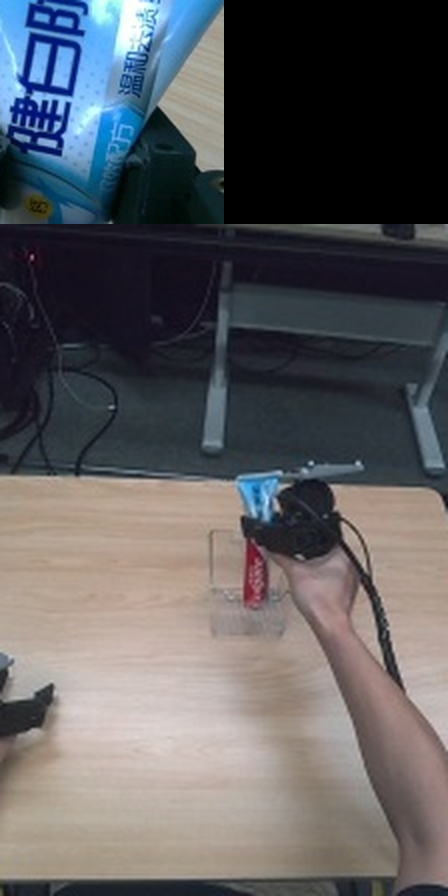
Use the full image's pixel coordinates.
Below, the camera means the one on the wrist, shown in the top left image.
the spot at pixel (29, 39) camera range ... 0.078 metres
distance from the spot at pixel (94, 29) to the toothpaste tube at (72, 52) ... 0.006 metres
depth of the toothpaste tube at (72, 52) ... 0.079 metres
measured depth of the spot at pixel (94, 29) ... 0.079 metres
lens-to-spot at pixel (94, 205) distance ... 0.086 metres
